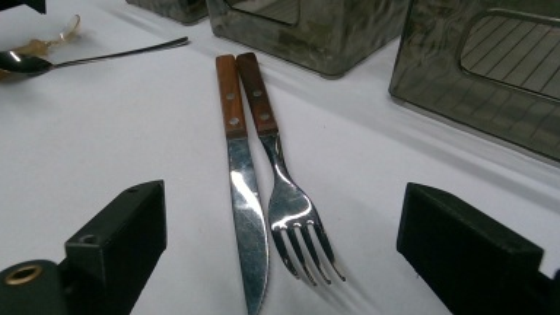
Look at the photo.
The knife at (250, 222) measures 0.013 meters across.
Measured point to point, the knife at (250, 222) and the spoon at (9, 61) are 0.290 meters apart.
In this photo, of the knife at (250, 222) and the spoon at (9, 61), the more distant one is the spoon.
